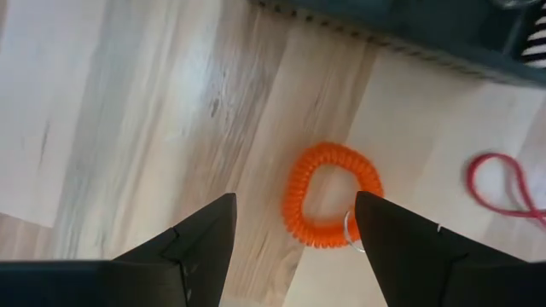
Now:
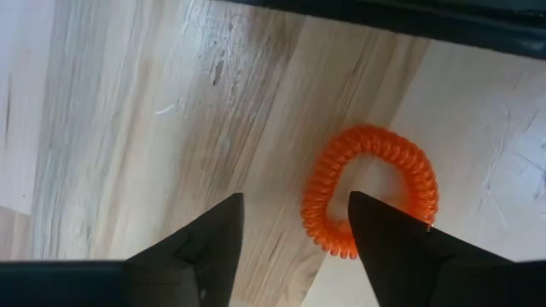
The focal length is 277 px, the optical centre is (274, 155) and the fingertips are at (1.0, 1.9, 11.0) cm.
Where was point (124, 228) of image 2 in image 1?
[134, 236]
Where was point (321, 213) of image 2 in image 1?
[298, 212]
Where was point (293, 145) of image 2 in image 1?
[273, 159]
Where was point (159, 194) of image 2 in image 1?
[166, 204]
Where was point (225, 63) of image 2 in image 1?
[220, 100]
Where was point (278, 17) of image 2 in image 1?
[259, 66]
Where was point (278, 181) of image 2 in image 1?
[263, 188]
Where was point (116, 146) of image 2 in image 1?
[132, 166]
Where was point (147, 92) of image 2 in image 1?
[159, 123]
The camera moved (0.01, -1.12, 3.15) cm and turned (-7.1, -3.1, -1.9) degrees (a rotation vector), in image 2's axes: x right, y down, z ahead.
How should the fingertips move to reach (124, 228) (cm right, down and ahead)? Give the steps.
Same point in image 1: (134, 236)
Lens distortion: small
Corrected for the turn = (134, 236) rotated by (7.1, 3.1, 1.9) degrees = (154, 194)
Shift in y = 194 - 228 = -34 px
Pixels from centre = 194 - 155 = 39 px
Depth = (focal length × move down - pixels from centre × move ahead) / shift = (277 × (-1.12) - 39 × 3.15) / (-34) = (-310.24 - 122.85) / (-34) = -433.09 / (-34) = 12.7 cm
Right of the camera = (x - centre x) × depth / focal length = (124 - 274) × 12.7 / 277 = -6.9 cm
Down from the camera = (y - centre y) × depth / focal length = (228 - 155) × 12.7 / 277 = 3.3 cm
From the fingertips = (right, down, depth) - fingertips = (-6.9, 3.3, 12.7) - (1.0, 1.9, 11.0) = (-7.9, 1.4, 1.7) cm
Would the fingertips close on that exact spot? no
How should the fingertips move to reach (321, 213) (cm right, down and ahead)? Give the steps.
Same point in image 1: (298, 212)
Lens distortion: small
Corrected for the turn = (298, 212) rotated by (7.1, 3.1, 1.9) degrees = (311, 178)
Shift in y = 178 - 213 = -35 px
Pixels from centre = 178 - 155 = 23 px
Depth = (focal length × move down - pixels from centre × move ahead) / shift = (277 × (-1.12) - 23 × 3.15) / (-35) = (-310.24 - 72.45) / (-35) = -382.69 / (-35) = 10.9 cm
Right of the camera = (x - centre x) × depth / focal length = (321 - 274) × 10.9 / 277 = 1.8 cm
Down from the camera = (y - centre y) × depth / focal length = (213 - 155) × 10.9 / 277 = 2.3 cm
From the fingertips = (right, down, depth) - fingertips = (1.8, 2.3, 10.9) - (1.0, 1.9, 11.0) = (0.8, 0.4, -0.1) cm
Would the fingertips close on that exact spot? yes
